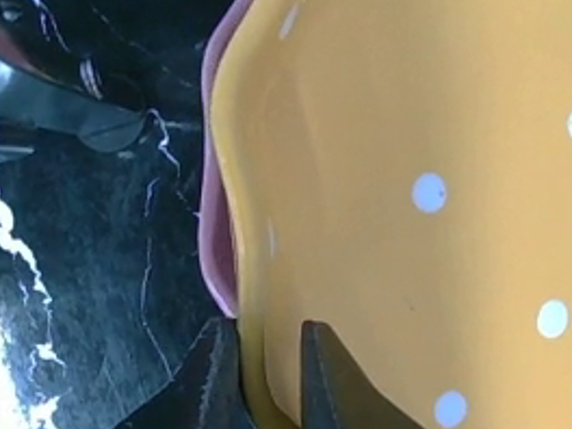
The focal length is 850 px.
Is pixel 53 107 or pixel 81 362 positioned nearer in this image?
pixel 53 107

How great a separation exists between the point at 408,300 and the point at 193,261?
0.101 m

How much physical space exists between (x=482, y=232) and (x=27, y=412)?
0.522 feet

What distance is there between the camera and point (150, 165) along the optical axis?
258mm

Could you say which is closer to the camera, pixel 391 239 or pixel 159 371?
pixel 391 239

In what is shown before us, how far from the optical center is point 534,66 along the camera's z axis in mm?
187

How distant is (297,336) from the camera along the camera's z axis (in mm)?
158

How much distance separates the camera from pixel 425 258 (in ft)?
0.581

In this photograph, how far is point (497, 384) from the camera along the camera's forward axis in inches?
7.16

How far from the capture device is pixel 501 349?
182 mm

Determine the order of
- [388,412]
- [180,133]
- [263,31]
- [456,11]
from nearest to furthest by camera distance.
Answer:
1. [388,412]
2. [263,31]
3. [456,11]
4. [180,133]

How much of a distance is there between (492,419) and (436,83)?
2.86 inches

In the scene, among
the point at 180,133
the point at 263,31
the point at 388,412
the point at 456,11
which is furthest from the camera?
the point at 180,133

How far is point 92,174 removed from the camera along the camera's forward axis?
259mm

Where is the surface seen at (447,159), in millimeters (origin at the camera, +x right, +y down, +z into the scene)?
(34, -12, 179)

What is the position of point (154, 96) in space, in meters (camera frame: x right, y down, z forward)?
(-0.040, -0.036, 0.257)

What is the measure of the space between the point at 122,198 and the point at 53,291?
0.036 metres

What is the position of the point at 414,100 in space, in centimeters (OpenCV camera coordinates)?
(2.7, -2.4, 17.7)

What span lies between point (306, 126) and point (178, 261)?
0.339 ft

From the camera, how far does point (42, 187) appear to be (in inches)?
10.22

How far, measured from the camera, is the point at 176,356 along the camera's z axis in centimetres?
26.2

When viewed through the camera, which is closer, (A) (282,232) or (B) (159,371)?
(A) (282,232)

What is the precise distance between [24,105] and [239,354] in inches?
2.92
